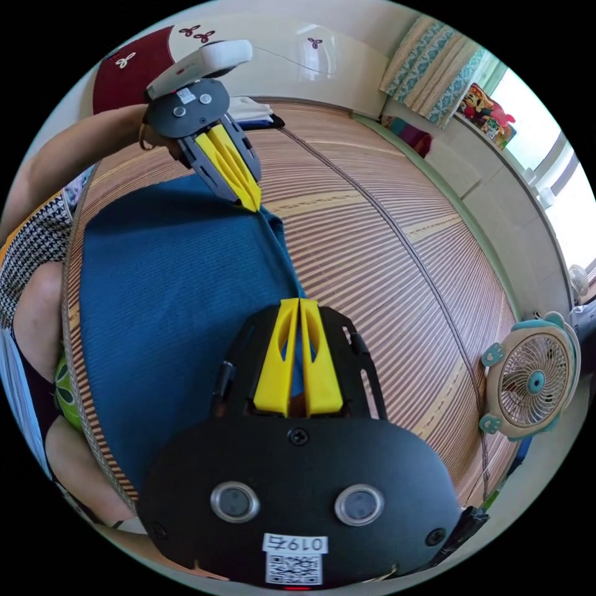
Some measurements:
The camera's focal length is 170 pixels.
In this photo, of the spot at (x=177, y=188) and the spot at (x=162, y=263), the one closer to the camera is the spot at (x=162, y=263).
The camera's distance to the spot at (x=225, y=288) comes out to 32.7 cm.
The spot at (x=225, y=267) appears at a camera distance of 34.0 cm.
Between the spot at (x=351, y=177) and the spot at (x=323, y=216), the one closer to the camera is the spot at (x=323, y=216).
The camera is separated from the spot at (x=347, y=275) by 42.5 cm.
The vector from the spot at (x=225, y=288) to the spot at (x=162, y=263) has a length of 16.7 cm.
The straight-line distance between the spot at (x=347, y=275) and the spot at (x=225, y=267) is 28.7 cm.
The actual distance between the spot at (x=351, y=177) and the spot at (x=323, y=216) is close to 35.5 cm.
